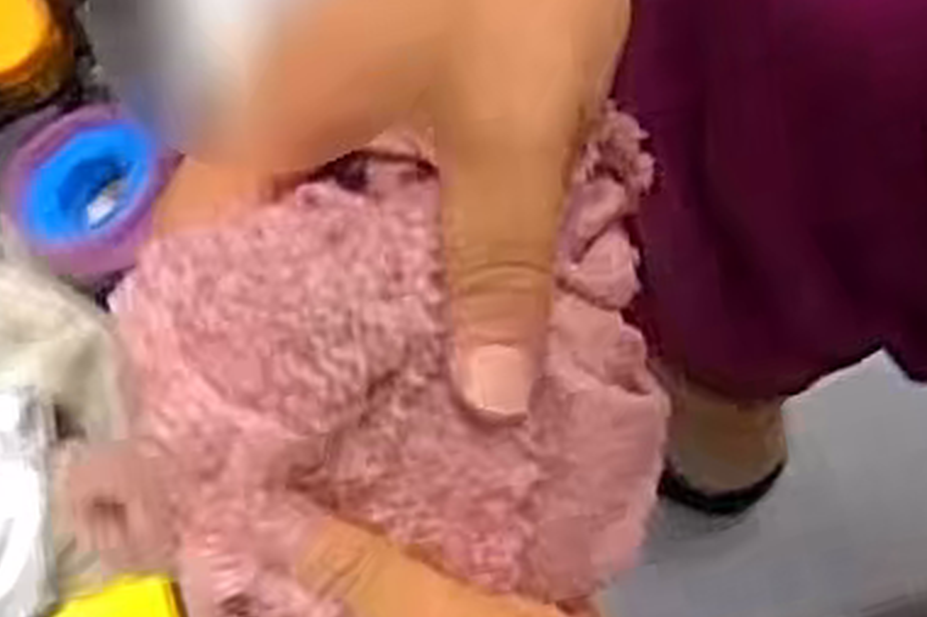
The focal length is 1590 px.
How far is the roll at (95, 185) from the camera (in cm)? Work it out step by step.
Opposite edges: (121, 107), (46, 269)
Physical size ≈ 7.5 cm
Size in the image = √((121 − 46)² + (269 − 107)²) = 179 px
Depth = focal length × physical size / size in the image = 1590 × 7.5 / 179 = 66.6 cm
